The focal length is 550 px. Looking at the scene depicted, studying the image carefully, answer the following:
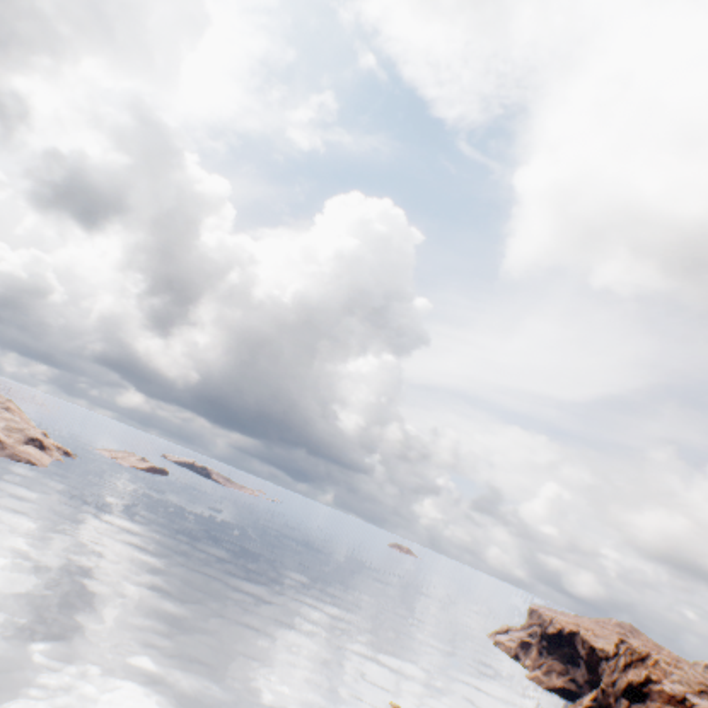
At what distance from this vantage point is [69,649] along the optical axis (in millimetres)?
48827

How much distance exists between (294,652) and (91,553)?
104 ft

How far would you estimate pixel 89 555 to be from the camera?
7679 cm

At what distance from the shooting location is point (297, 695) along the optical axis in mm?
61276

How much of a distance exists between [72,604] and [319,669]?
31.5 metres

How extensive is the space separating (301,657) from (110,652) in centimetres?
2881

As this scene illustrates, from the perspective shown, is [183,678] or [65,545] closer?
[183,678]

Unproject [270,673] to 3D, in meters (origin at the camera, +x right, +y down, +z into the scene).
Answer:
(-9.94, 35.35, 63.91)

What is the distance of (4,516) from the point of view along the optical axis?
254 feet

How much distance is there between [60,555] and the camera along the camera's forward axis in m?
71.6

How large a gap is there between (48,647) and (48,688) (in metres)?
6.62

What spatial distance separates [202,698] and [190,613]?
71.4ft

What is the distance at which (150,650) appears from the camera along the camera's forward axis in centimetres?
5588

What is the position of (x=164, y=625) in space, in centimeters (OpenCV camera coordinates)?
(-2226, 3087, 6387)

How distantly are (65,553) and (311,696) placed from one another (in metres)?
37.3

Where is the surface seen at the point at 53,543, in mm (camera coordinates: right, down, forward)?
(-42444, 26254, 75145)

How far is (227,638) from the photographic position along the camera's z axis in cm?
6845

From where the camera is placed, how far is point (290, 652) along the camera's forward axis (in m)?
73.5

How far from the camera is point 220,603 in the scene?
267ft
